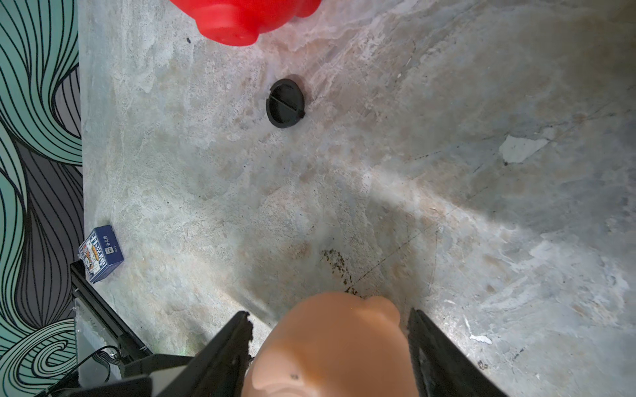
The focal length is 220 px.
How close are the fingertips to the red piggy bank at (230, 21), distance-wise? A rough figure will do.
6 in

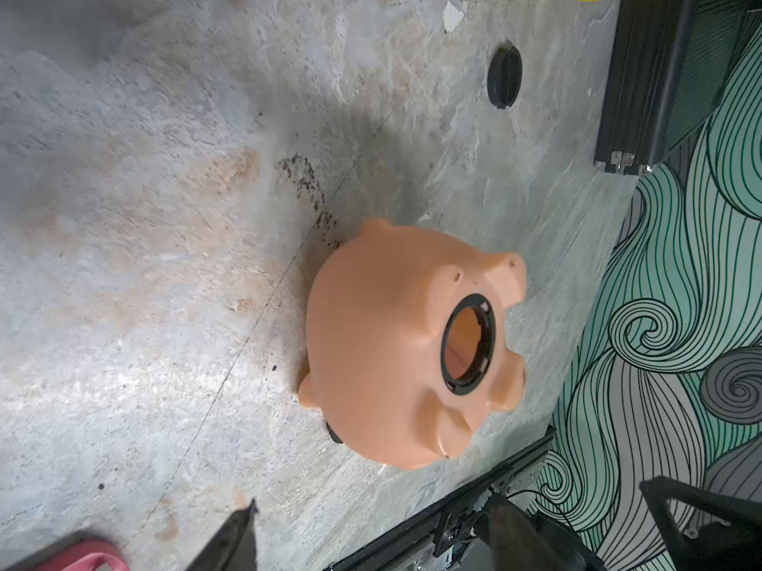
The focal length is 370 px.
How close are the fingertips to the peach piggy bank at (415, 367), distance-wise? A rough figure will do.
3 in

